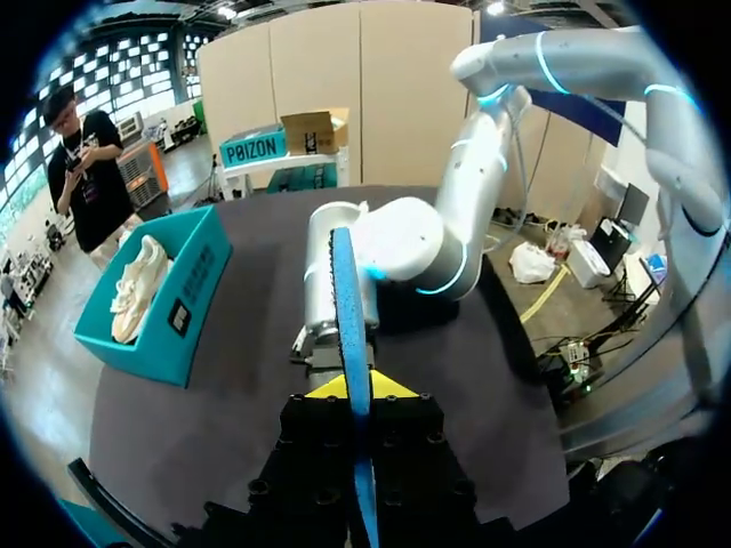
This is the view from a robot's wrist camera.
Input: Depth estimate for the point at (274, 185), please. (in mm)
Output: 1395
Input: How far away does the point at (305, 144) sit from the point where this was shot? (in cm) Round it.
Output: 116
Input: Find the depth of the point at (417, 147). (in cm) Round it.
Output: 172
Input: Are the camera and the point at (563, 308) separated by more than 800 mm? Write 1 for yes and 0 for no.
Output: 1
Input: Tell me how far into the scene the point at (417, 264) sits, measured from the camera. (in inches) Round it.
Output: 10
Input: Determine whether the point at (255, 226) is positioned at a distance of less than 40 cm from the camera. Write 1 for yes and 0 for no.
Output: 0
